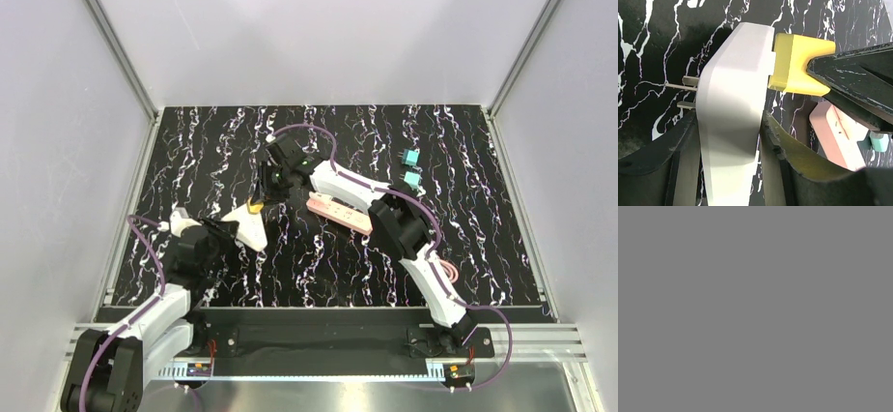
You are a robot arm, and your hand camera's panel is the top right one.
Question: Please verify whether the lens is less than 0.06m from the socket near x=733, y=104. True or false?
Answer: false

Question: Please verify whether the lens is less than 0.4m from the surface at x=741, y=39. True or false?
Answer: true

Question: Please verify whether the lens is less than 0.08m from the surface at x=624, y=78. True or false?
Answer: false

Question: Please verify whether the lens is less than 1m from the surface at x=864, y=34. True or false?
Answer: true

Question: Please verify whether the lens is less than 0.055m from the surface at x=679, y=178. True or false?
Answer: false

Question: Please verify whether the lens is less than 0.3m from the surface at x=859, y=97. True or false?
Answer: true

